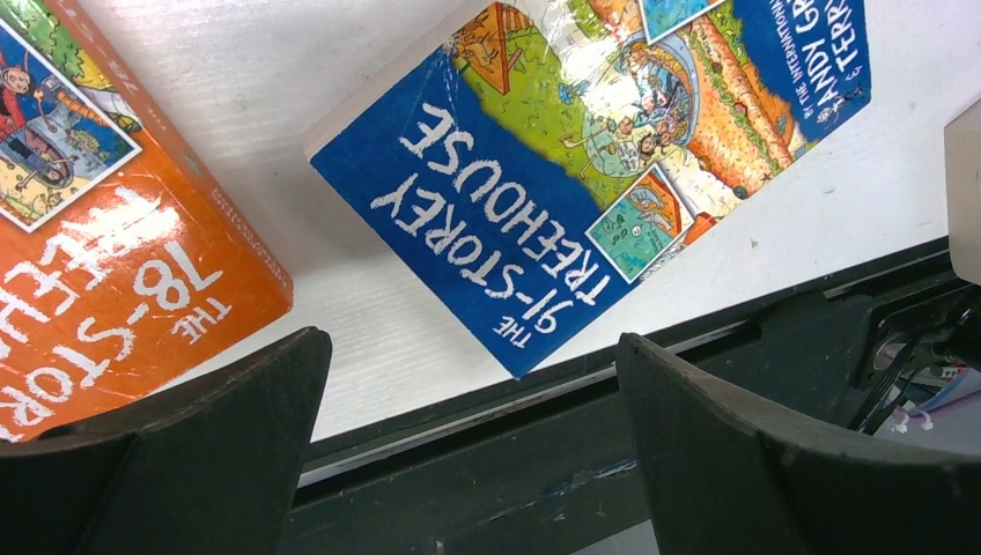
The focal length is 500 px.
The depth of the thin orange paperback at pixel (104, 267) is 5.7in.
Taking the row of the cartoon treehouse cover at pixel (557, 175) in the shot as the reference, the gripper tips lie below it.
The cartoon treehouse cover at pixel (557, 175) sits 2.7in from the gripper's fingertips.
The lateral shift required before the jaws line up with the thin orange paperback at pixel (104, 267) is 4.2in left.
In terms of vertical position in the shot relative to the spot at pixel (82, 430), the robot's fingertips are further up.
